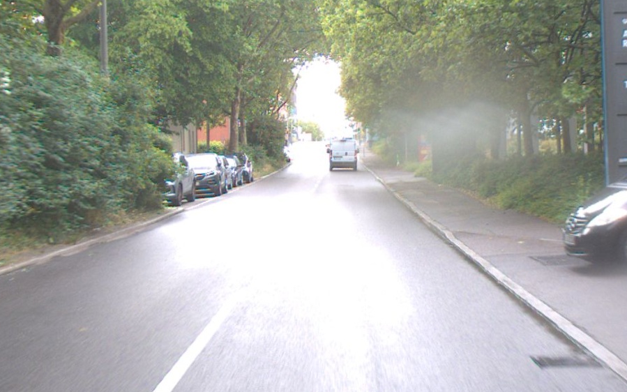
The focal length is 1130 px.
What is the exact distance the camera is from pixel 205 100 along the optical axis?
63.3 metres

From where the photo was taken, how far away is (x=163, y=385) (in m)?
7.73

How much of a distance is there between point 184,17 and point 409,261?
143 ft

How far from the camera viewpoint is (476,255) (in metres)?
17.8

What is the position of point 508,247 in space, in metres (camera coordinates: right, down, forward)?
(3.15, 0.81, 18.13)

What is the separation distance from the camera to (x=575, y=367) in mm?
8407

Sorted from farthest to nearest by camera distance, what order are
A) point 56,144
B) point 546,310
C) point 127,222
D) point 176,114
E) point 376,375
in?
point 176,114 → point 127,222 → point 56,144 → point 546,310 → point 376,375

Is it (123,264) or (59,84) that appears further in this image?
(59,84)

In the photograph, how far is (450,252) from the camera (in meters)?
18.5

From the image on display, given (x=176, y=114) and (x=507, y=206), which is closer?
(x=507, y=206)

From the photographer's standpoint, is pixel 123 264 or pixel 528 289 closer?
pixel 528 289

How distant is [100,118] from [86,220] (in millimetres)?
3512

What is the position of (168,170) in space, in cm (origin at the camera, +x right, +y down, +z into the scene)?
(-374, -64, 2936)

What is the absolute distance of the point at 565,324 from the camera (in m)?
10.5

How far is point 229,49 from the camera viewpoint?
6281cm

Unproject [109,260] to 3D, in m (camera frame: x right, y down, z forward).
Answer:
(-3.10, 0.94, 17.42)

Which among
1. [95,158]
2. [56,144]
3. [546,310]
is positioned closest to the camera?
[546,310]

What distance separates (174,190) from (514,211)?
13.5 metres

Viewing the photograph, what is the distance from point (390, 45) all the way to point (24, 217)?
912 inches

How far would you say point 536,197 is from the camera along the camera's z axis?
2661 centimetres

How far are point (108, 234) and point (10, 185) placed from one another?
6.36 meters

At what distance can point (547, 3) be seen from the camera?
25888 mm

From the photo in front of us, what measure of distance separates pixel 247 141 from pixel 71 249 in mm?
57392
